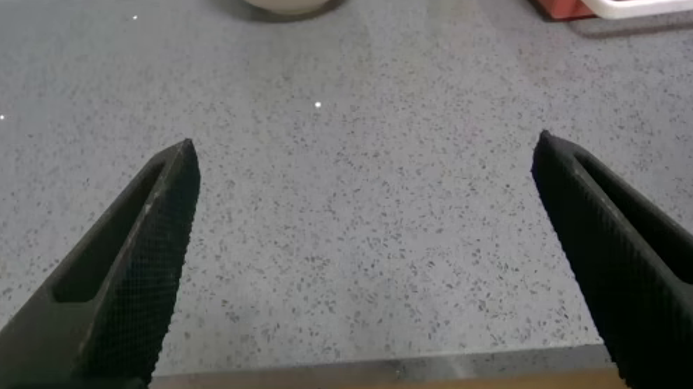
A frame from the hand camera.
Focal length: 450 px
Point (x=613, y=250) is 7.1 inches above the countertop.
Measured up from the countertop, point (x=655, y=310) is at 7.2 inches.
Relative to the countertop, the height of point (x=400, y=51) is 0.0 inches.
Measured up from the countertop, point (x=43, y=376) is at 7.7 inches.
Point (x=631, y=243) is 7.3 inches above the countertop.
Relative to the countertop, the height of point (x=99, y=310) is 7.6 inches.
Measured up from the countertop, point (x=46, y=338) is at 7.7 inches.
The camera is 10.1 inches above the countertop.
